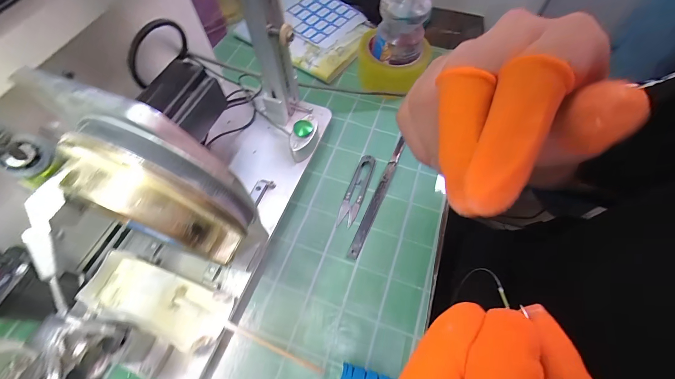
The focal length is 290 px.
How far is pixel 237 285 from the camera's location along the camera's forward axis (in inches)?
11.50

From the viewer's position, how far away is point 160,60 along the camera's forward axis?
1.079 feet

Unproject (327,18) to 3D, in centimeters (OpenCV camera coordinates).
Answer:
(-1.7, -29.2, 49.4)

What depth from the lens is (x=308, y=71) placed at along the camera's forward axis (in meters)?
0.455

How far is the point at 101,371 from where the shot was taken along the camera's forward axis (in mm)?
181

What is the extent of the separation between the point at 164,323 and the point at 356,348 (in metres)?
0.186

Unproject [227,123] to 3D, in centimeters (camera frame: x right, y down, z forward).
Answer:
(-15.1, -9.0, 39.6)

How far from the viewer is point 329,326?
0.955 feet

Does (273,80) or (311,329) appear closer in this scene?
(311,329)

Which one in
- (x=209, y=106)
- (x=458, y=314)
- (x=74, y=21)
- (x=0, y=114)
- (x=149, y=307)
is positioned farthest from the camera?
(x=209, y=106)

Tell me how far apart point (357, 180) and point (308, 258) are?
4.56 inches

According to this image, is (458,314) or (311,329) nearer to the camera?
(458,314)

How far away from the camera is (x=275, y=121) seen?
383mm

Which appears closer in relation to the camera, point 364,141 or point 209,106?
point 209,106

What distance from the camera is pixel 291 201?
354 mm

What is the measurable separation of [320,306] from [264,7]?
0.296 m

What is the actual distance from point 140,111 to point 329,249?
8.94 inches

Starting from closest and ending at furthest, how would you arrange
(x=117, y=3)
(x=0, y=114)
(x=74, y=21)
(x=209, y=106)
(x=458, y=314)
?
(x=458, y=314), (x=0, y=114), (x=74, y=21), (x=117, y=3), (x=209, y=106)

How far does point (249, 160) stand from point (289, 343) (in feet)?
0.708

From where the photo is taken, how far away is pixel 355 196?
0.357 m

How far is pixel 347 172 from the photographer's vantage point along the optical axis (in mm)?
376

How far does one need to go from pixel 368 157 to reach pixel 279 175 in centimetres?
11.6

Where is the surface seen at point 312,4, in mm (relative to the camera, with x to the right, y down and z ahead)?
(-43, -325, 506)
